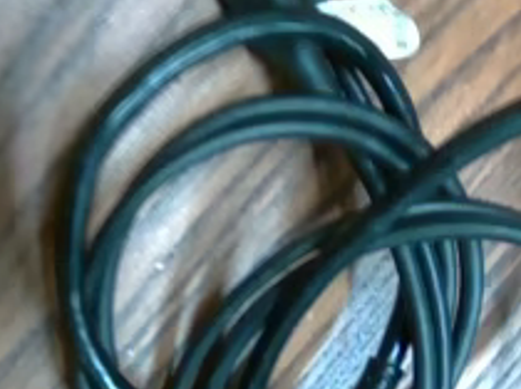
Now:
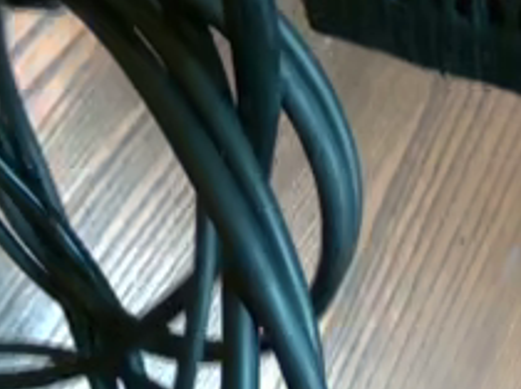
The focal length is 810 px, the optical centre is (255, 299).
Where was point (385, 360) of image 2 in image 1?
out of view
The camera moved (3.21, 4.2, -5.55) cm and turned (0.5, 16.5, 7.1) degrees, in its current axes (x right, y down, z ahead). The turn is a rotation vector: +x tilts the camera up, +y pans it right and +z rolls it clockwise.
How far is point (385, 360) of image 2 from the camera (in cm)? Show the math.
In image 1: out of view, so can't triangulate
Estimated depth ≈ 31.7 cm
